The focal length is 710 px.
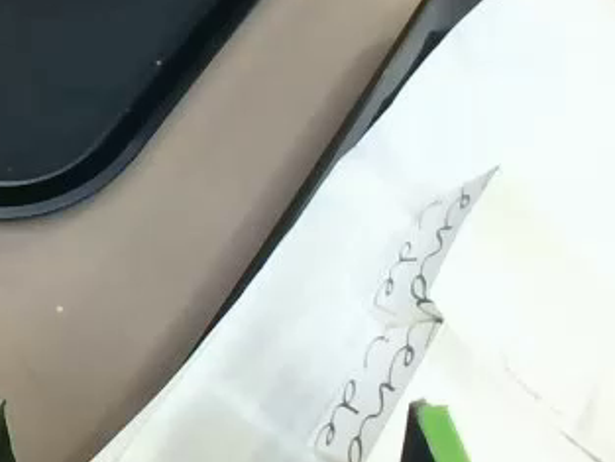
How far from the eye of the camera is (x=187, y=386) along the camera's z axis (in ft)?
0.677

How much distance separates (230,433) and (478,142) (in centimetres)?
14.4

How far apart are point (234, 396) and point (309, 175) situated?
92 mm

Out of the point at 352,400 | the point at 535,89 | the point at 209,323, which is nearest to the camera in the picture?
the point at 352,400

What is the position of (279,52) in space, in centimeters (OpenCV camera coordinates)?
(-1.0, -7.0, 27.2)

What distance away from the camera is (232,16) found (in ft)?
0.873

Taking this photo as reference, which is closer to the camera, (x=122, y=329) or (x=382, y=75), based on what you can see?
(x=122, y=329)

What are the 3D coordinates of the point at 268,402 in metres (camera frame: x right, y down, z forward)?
(-0.011, 0.052, 0.212)

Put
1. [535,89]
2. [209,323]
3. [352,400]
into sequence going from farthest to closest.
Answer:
[535,89] > [209,323] > [352,400]

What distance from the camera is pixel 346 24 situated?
282 millimetres

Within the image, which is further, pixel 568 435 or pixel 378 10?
pixel 378 10

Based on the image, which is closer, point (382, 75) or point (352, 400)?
point (352, 400)

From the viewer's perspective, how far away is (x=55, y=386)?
229 millimetres

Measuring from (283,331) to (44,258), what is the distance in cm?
8.7

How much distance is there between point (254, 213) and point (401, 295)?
2.48 inches

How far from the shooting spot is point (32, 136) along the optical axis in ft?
0.783

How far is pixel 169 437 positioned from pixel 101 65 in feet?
0.448

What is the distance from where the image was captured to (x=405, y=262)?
23.8cm

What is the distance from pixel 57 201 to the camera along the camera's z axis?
23.7 centimetres

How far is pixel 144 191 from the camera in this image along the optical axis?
0.248 m

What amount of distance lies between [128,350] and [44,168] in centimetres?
7.1

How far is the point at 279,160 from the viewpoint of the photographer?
26.4 centimetres

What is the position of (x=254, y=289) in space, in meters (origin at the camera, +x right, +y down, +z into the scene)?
(-0.016, 0.019, 0.223)
